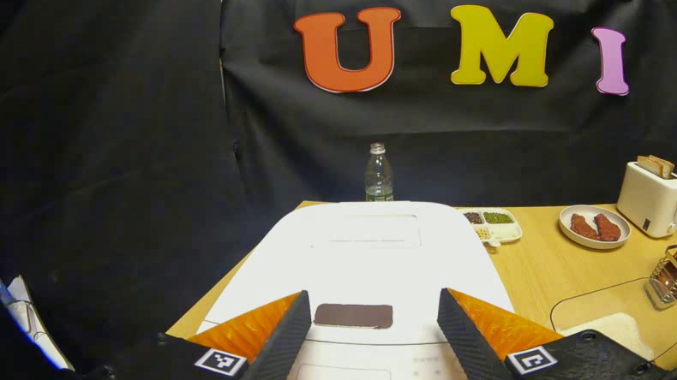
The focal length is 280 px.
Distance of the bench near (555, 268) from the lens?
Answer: 0.354 meters
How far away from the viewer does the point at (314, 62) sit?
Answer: 0.706 meters
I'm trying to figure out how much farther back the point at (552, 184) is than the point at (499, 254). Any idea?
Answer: 0.246 meters
